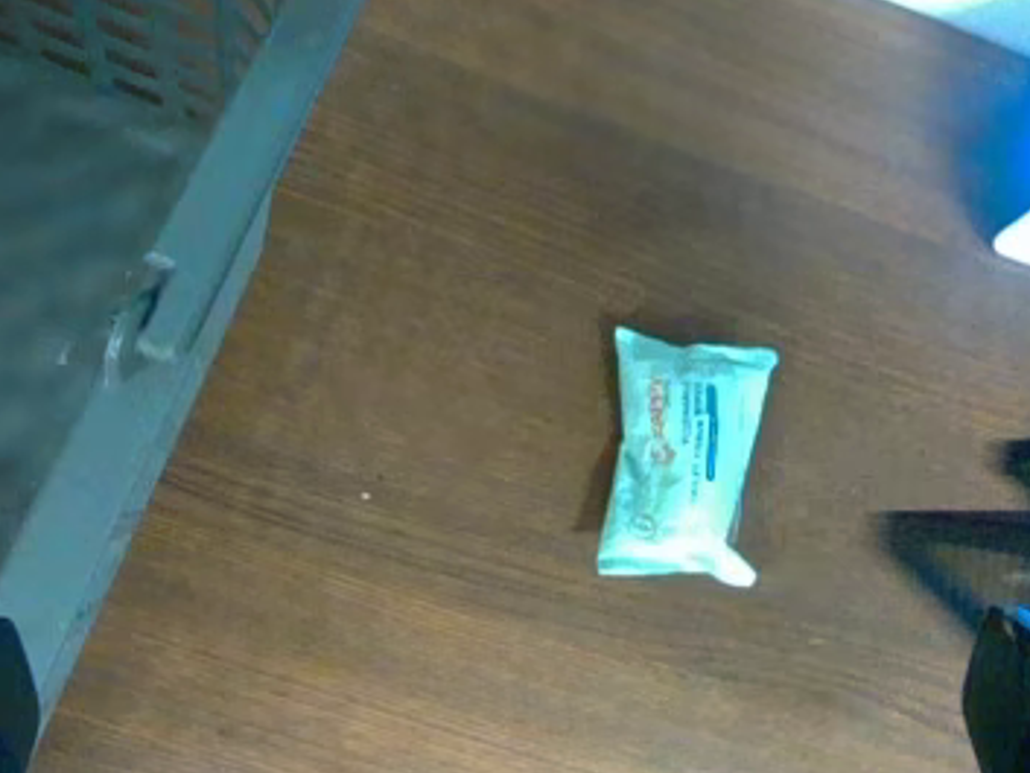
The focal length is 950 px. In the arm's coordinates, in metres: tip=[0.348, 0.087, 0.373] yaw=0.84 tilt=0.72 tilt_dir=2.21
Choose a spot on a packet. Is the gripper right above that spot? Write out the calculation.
Packet: pixel (695, 386)
Spot straight below the gripper: (363, 591)
Error right in the picture ≈ 0.164 m
Error up in the picture ≈ 0.106 m
Picture right, in the arm's axes = (cos(yaw), sin(yaw)) = (cos(0.84), sin(0.84)) = (0.667, 0.745)
Picture up, in the arm's axes = (-sin(yaw), cos(yaw)) = (-0.745, 0.667)
Move = error right × picture right + error up × picture up = 0.164 × (0.667, 0.745) + 0.106 × (-0.745, 0.667) = (0.030, 0.193) m
New position = tip + move = (0.348, 0.087) + (0.030, 0.193) = (0.378, 0.280) m
Distance to move = √(0.030² + 0.193²) = 0.195 m
Lined up (within 0.02 m)? 0.195 ≥ 0.02, so no
